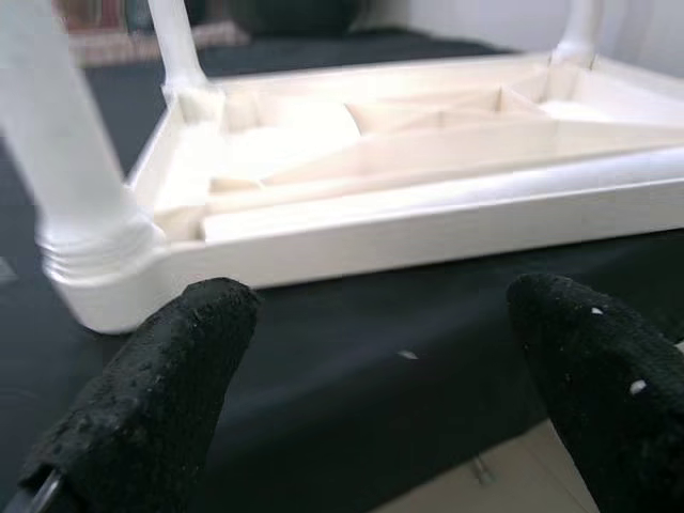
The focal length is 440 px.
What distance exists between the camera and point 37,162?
18.3 cm

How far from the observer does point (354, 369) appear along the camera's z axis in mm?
203

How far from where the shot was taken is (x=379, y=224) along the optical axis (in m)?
0.230

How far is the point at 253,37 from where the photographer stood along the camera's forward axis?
92.1 cm

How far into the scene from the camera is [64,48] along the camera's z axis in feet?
0.540

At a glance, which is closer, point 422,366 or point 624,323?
point 624,323

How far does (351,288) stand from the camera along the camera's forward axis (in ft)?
0.774

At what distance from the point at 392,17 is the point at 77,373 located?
3.505 feet

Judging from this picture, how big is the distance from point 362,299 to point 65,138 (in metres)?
0.153

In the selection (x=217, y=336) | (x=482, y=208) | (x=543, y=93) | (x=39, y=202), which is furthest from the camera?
(x=543, y=93)

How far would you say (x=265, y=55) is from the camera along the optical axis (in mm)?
772

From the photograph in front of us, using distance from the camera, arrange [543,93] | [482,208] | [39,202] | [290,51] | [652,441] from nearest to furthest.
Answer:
[652,441]
[39,202]
[482,208]
[543,93]
[290,51]

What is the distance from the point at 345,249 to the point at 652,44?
0.611 meters

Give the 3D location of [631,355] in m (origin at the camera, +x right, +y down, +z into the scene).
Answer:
(0.042, 0.015, 0.064)

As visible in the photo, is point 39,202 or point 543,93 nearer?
point 39,202

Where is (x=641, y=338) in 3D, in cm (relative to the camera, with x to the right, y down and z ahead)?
(4.6, 1.3, 6.6)

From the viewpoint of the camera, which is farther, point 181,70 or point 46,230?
point 181,70

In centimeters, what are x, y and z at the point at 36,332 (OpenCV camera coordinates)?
(-16.1, 4.1, 22.7)

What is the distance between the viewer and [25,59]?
16.3cm

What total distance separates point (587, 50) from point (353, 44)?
0.430m

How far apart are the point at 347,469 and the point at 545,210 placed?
17.2cm

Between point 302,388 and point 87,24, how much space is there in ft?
4.073

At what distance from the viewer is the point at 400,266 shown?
0.805 feet
